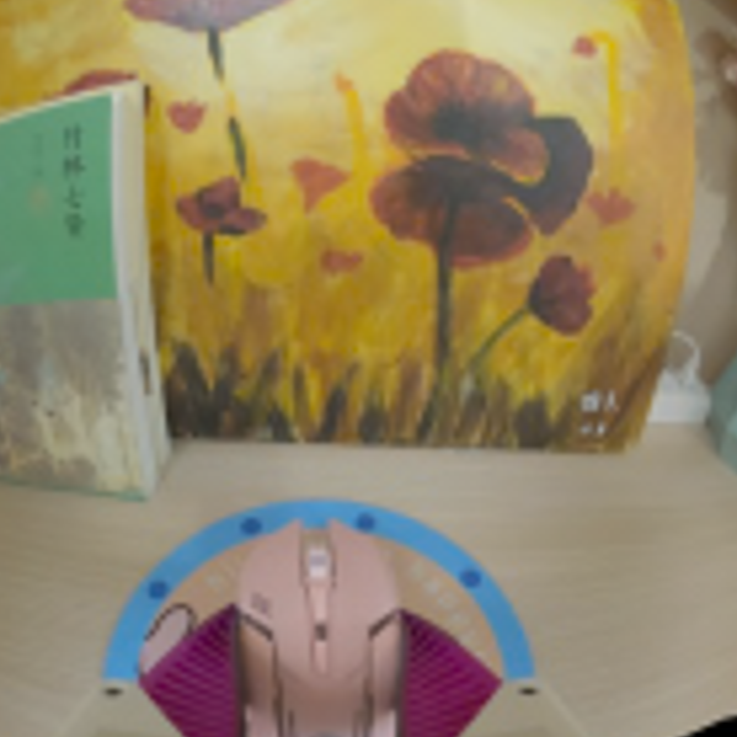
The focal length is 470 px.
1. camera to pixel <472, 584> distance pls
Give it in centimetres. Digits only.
23.2
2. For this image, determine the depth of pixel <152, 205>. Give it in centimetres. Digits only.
23.3
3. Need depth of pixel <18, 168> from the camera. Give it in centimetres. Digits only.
17.4
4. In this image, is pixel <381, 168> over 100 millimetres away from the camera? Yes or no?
Yes.
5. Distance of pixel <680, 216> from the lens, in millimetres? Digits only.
236
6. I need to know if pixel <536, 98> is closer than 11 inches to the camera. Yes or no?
Yes.
